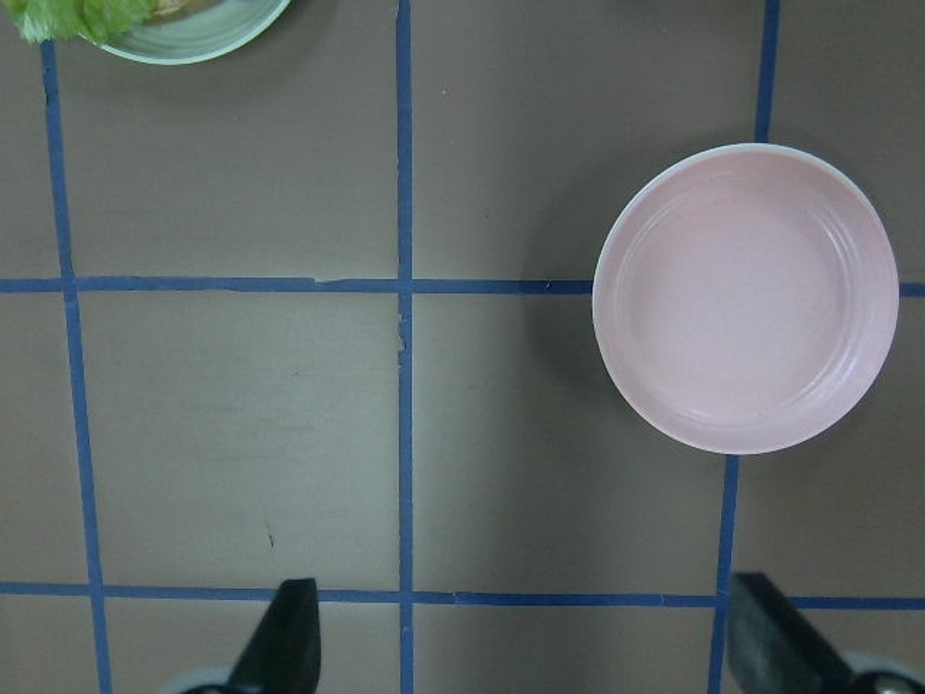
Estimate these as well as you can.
* **the pink plate seen at (x=746, y=285) up/down from approach axis (gripper frame) (cm; positive means down):** -6.9
* **the pink plate seen at (x=746, y=285) L/R:** right
* **the pink plate seen at (x=746, y=285) camera depth (cm):** 47.0
